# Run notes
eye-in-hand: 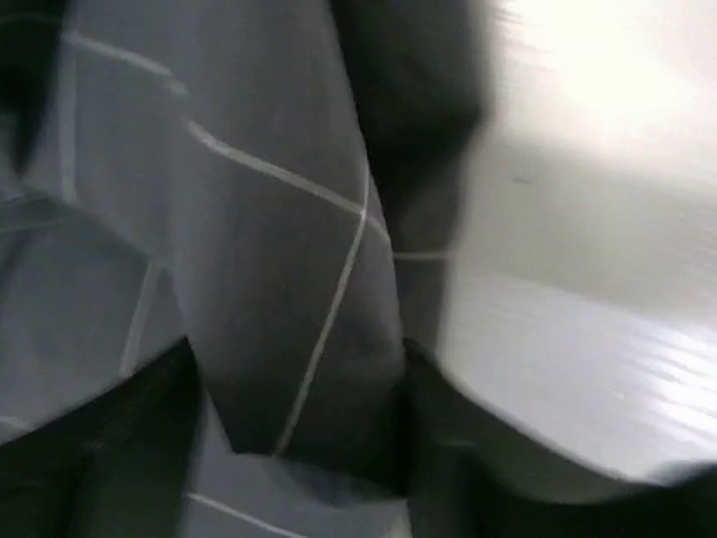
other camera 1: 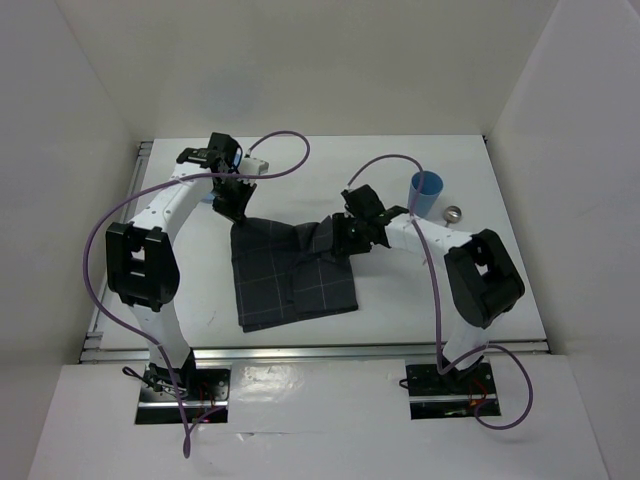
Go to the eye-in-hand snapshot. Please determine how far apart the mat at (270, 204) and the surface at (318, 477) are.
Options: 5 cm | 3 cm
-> 5 cm
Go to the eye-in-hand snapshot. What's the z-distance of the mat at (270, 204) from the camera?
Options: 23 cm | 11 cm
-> 11 cm
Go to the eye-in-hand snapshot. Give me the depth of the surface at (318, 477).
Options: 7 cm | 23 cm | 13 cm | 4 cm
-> 13 cm
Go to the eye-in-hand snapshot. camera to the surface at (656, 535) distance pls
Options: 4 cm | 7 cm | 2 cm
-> 4 cm
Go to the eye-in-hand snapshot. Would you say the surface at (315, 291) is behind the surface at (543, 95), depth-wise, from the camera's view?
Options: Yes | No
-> No
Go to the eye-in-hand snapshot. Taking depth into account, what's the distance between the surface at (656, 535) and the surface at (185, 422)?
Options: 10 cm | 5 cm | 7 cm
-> 10 cm
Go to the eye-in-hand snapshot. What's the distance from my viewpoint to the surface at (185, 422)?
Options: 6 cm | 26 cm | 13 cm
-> 13 cm
